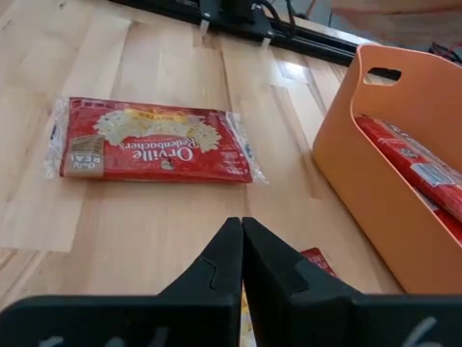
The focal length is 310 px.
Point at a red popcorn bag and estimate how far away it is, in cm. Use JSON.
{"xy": [118, 140], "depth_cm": 26.3}
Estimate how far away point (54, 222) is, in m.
0.21
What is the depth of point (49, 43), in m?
0.35
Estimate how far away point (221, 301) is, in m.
0.04
